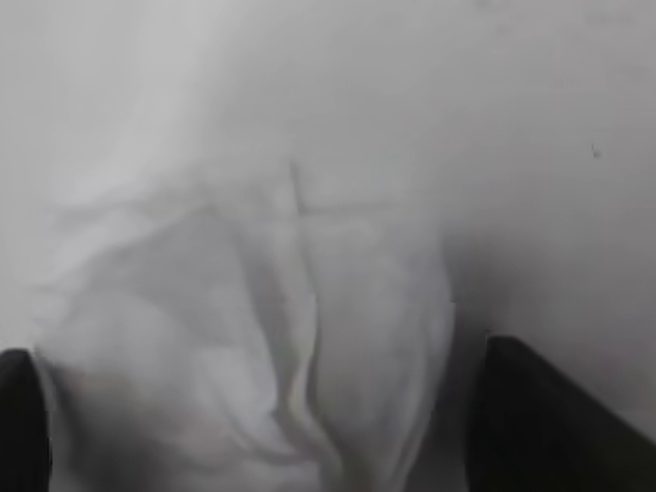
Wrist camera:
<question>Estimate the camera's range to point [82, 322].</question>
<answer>It's roughly 10.4 centimeters from the lens.</answer>
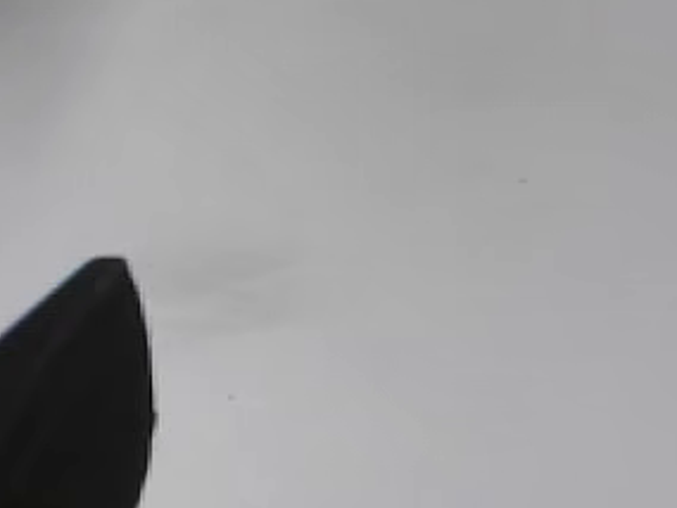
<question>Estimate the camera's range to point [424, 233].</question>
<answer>It's roughly 35.5 centimeters from the lens.</answer>
